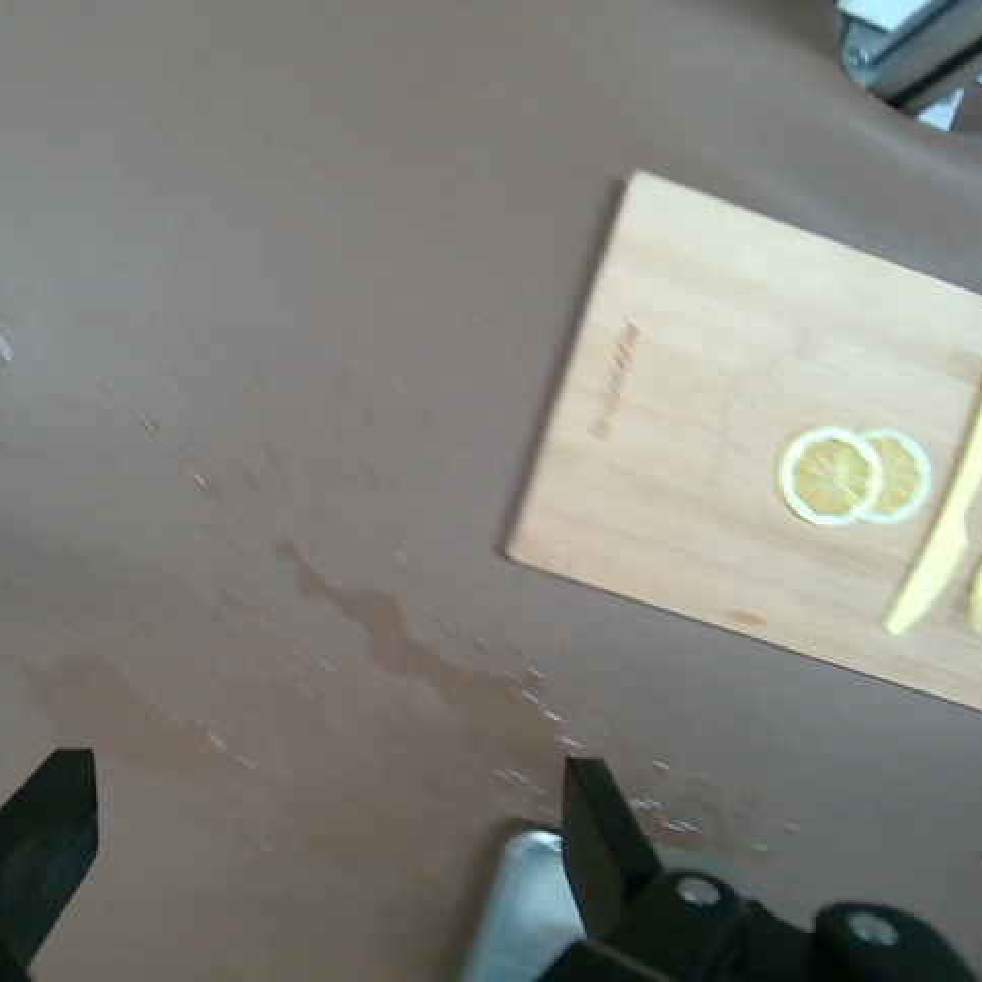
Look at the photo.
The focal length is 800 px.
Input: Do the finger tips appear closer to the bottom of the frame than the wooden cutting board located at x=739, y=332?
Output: yes
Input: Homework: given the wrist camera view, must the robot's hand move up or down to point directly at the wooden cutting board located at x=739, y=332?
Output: up
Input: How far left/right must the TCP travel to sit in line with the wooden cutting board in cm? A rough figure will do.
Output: right: 22 cm
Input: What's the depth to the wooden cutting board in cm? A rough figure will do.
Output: about 47 cm
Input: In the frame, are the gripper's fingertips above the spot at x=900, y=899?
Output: yes
